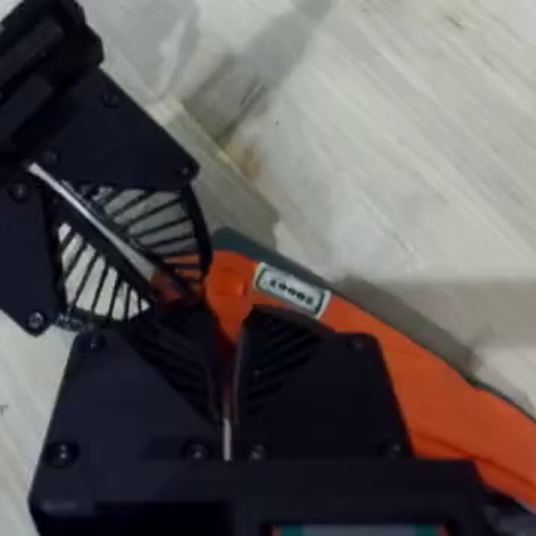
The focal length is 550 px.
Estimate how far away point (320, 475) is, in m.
0.108
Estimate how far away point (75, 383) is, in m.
0.155
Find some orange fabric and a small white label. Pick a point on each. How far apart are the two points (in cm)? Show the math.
Orange fabric: at (465, 425), depth ≈ 21.1 cm
Small white label: at (277, 283), depth ≈ 23.2 cm
Offset across the image ≈ 8.9 cm
Depth offset = 23.2 - 21.1 = 2.1 cm
Straight-line distance = sqrt(offset across the image^2 + depth offset^2) = sqrt(8.9^2 + 2.1^2) = 9.1 cm
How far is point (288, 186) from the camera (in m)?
0.326
